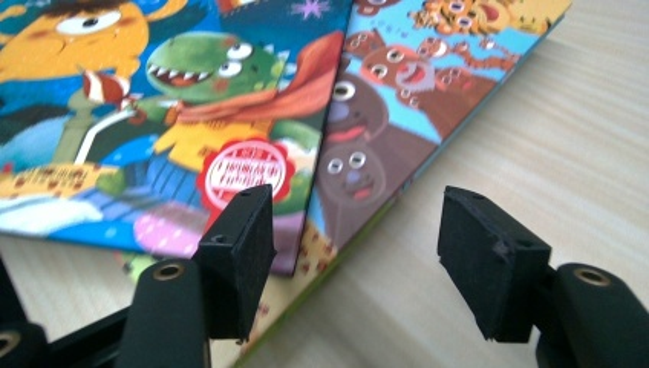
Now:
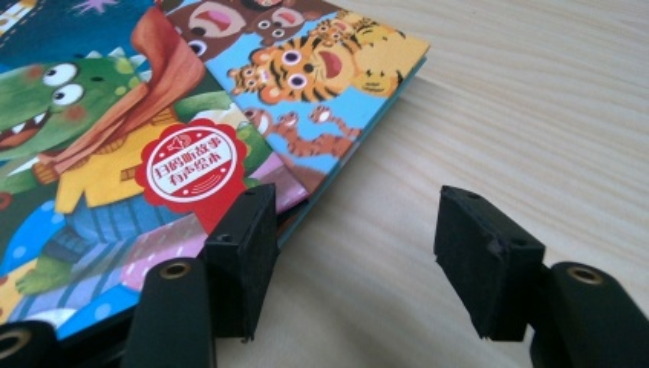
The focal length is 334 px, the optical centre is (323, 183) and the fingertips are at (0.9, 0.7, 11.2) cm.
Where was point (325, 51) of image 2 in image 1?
[483, 4]
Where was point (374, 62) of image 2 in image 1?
[525, 12]
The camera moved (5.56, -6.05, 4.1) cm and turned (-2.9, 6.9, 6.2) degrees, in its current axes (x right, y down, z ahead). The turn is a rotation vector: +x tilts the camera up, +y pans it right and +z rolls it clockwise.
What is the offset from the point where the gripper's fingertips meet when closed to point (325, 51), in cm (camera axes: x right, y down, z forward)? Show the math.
Match in image 1: (483, 4)
Lens distortion: small
With the camera's turn undone = (483, 4) rotated by (2.9, -6.9, -6.2) degrees = (420, -24)
Parallax in x = 420 - 325 = 95 px
Pixels from centre = 420 - 323 = 97 px
Depth = (focal length × move right - pixels from centre × move ahead) / parallax = (334 × 5.56 - 97 × 4.1) / 95 = (1857.04 - 397.7) / 95 = 1459.34 / 95 = 15.4 cm
Right of the camera = (x - centre x) × depth / focal length = (325 - 323) × 15.4 / 334 = 0.1 cm
Down from the camera = (y - centre y) × depth / focal length = (51 - 183) × 15.4 / 334 = -6.1 cm
From the fingertips = (right, down, depth) - fingertips = (0.1, -6.1, 15.4) - (0.9, 0.7, 11.2) = (-0.8, -6.8, 4.2) cm
Between the fingers? no
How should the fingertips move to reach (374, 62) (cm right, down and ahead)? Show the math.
Match in image 1: (525, 12)
Lens distortion: small
With the camera's turn undone = (525, 12) rotated by (2.9, -6.9, -6.2) degrees = (459, -17)
Parallax in x = 459 - 374 = 85 px
Pixels from centre = 459 - 323 = 136 px
Depth = (focal length × move right - pixels from centre × move ahead) / parallax = (334 × 5.56 - 136 × 4.1) / 85 = (1857.04 - 557.6) / 85 = 1299.44 / 85 = 15.3 cm
Right of the camera = (x - centre x) × depth / focal length = (374 - 323) × 15.3 / 334 = 2.3 cm
Down from the camera = (y - centre y) × depth / focal length = (62 - 183) × 15.3 / 334 = -5.5 cm
From the fingertips = (right, down, depth) - fingertips = (2.3, -5.5, 15.3) - (0.9, 0.7, 11.2) = (1.4, -6.2, 4.1) cm
Between the fingers? no
